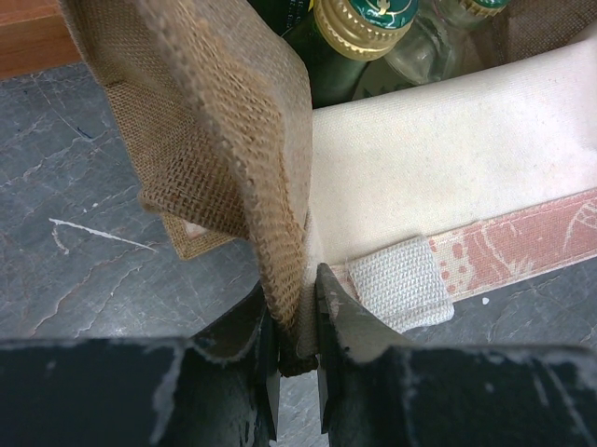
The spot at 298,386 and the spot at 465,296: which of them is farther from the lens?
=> the spot at 298,386
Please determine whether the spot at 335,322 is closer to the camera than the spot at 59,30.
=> yes
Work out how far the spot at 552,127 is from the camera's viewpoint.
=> 15.9 centimeters
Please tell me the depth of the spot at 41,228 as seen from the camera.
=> 23.0 centimeters
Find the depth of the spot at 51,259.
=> 23.0 centimeters
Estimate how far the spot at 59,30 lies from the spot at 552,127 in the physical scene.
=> 27.0 centimeters
